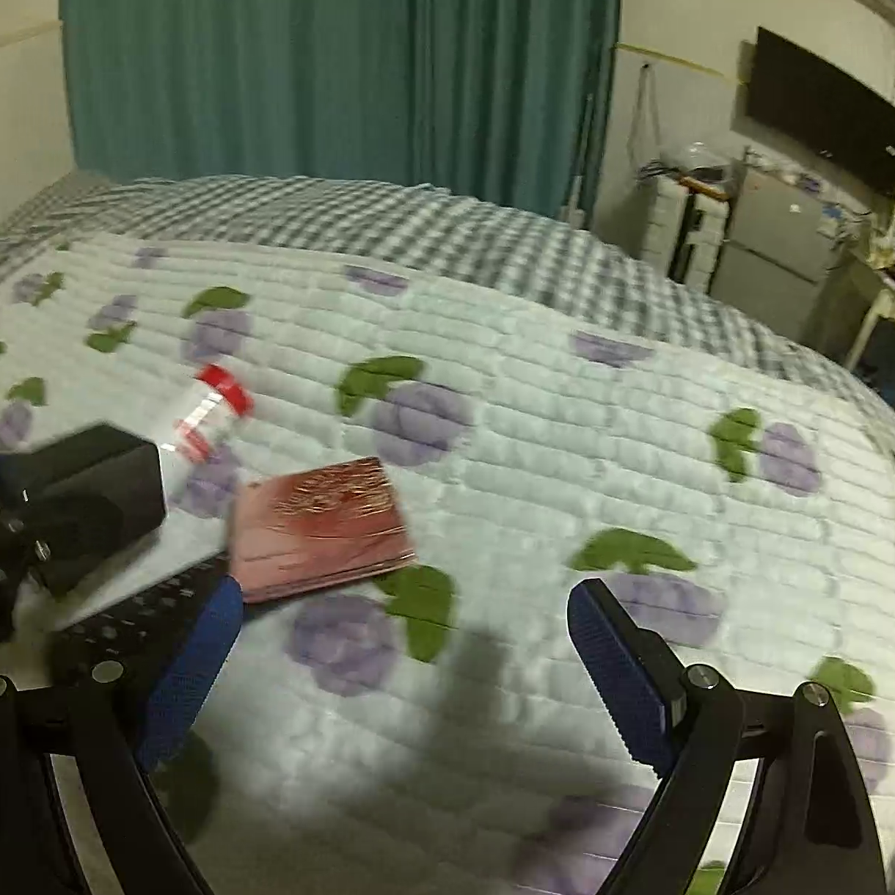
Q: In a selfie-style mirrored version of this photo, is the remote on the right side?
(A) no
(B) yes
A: (B)
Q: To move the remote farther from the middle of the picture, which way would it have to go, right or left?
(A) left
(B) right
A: (A)
